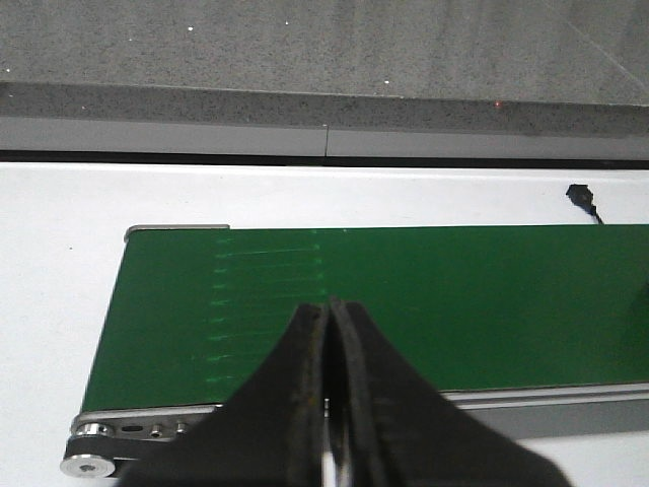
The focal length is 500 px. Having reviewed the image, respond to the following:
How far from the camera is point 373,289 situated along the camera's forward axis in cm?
36.8

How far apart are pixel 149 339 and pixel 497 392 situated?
0.223 metres

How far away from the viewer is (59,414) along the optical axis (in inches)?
13.78

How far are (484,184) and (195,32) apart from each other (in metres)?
0.392

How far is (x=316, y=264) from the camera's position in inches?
15.04

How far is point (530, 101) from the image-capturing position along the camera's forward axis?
1.810ft

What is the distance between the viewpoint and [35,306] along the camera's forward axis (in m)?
0.412

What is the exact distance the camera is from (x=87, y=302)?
420 mm

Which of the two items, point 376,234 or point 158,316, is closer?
point 158,316

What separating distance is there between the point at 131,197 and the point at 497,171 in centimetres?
42.4

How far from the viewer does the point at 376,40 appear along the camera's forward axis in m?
0.643

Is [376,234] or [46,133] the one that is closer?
[376,234]

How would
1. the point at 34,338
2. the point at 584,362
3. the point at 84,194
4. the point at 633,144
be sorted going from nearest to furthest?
the point at 584,362
the point at 34,338
the point at 84,194
the point at 633,144

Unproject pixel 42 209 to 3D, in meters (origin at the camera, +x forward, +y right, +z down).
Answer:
(0.497, -0.279, -0.013)

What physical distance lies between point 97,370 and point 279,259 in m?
0.143

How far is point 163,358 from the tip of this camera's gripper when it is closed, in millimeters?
226

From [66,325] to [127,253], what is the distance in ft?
0.289

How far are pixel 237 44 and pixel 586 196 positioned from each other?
0.442 meters

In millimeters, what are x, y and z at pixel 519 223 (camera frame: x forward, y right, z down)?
(546, 211, 1)

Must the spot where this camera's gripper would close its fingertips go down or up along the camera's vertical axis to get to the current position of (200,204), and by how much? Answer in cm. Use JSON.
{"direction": "up", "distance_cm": 5.2}

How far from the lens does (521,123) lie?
56.7 centimetres

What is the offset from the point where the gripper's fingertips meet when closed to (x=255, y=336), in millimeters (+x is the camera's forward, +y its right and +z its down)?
(214, -46, 42)

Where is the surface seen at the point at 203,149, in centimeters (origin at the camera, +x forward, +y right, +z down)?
(56.9, -13.9, -8.3)

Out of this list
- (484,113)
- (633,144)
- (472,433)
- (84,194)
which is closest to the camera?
(472,433)

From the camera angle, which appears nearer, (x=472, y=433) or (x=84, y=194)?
(x=472, y=433)

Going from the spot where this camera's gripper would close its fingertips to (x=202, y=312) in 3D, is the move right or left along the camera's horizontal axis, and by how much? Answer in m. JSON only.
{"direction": "left", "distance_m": 0.083}

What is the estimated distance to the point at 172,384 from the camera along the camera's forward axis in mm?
300
